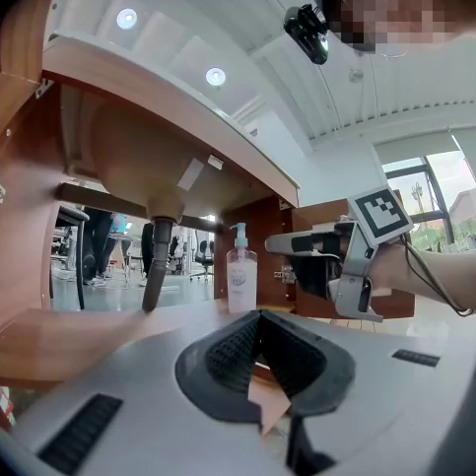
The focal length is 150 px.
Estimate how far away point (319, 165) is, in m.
2.430
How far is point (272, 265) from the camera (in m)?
0.440
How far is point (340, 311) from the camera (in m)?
0.156
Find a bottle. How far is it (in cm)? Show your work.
Position in the image: (241, 280)
Opposite edges: (227, 268), (256, 268)
Size in pixels = 256 - 227 = 29 px
Actual size ~ 6.0 cm
Depth = focal length * actual size / size in pixels = 150 * 6.0 / 29 = 31.0 cm
